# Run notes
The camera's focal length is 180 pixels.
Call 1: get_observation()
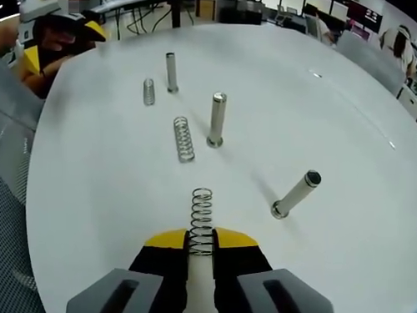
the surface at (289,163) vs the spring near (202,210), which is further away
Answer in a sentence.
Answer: Given the surface at (289,163) and the spring near (202,210), the farther one from the lens is the surface at (289,163).
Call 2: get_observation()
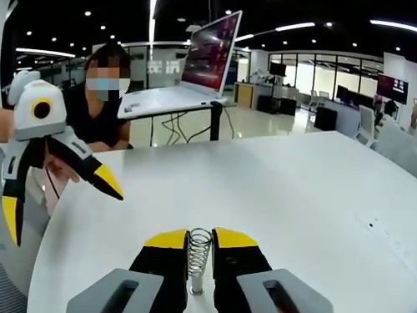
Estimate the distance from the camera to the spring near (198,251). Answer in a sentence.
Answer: From the look of it, the spring near (198,251) is 0.112m from the camera.
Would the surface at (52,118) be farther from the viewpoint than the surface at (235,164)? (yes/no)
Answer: No
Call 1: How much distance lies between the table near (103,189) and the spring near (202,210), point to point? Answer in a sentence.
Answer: The segment joining the table near (103,189) and the spring near (202,210) has a length of 0.091m.
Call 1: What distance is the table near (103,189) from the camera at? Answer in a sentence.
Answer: In camera coordinates, the table near (103,189) has a depth of 0.140m.
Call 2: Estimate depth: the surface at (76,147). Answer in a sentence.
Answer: The camera sees the surface at (76,147) at a depth of 0.180m.
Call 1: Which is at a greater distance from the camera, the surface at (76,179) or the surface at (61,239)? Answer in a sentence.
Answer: Measured from the camera, the farther of the surface at (76,179) and the surface at (61,239) is the surface at (76,179).
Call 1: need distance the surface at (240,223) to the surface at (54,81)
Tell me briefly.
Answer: Straight-line distance, the surface at (240,223) to the surface at (54,81): 0.491m.
